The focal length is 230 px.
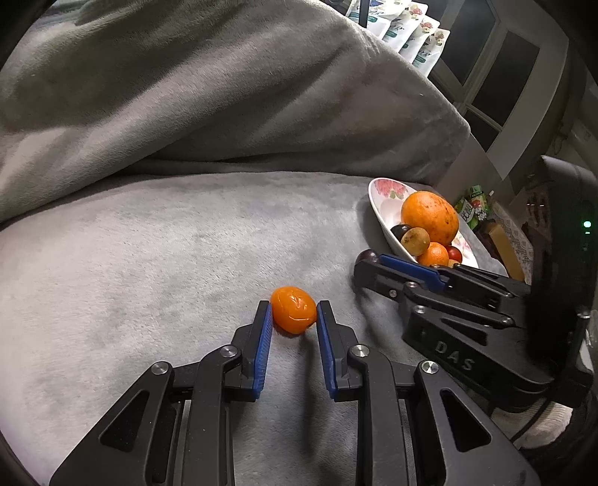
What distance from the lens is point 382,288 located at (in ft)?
0.452

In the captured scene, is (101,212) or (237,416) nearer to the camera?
(237,416)

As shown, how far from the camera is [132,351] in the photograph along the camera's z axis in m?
0.087

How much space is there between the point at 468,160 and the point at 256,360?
0.713 metres

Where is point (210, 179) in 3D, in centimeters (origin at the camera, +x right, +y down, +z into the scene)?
(-7.6, -6.2, 19.3)

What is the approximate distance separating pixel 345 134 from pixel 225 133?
138 mm

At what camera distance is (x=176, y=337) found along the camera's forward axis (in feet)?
0.338

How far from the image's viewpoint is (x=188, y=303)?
0.387 ft

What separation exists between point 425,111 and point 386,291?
12.25 inches

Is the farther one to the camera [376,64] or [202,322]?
[376,64]

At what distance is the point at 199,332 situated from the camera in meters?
0.110

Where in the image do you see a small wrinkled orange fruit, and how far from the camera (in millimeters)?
(293, 309), 120 millimeters

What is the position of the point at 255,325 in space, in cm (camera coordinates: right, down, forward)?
(-1.7, 3.4, 9.6)

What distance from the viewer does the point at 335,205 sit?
238mm

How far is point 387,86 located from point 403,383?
29.3 centimetres

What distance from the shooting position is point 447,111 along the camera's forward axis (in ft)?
0.939

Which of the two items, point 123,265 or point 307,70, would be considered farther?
point 307,70

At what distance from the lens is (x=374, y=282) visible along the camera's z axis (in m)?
0.146
